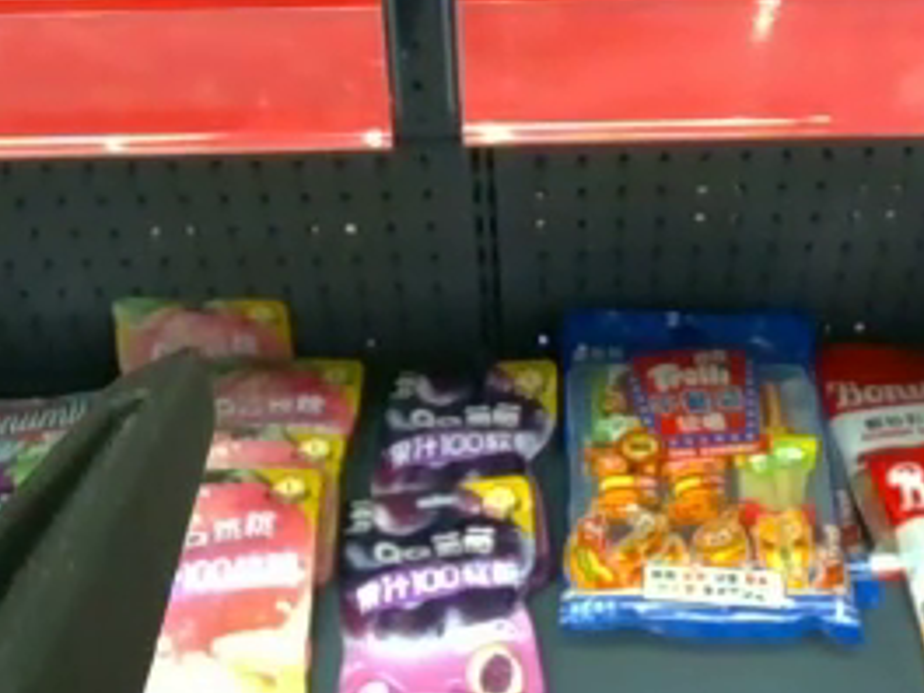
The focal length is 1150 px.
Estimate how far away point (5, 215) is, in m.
0.696
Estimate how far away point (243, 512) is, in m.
0.636
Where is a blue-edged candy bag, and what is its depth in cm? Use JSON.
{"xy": [705, 537], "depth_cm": 63.1}
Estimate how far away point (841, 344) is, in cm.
77.7
